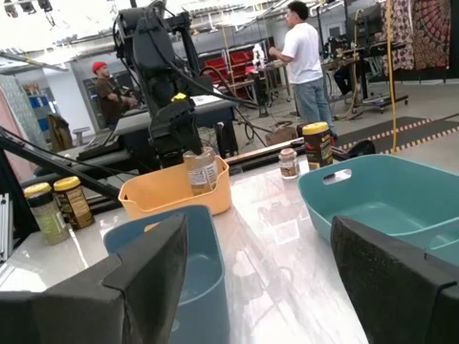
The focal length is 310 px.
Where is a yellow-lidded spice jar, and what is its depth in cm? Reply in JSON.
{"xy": [78, 216], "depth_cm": 66.4}
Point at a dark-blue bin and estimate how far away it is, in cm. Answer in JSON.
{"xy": [202, 315], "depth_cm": 27.3}
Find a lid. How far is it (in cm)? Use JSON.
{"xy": [70, 182], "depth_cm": 65.7}
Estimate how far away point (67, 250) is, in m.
0.58
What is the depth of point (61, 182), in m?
0.66
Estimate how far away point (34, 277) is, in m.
0.51
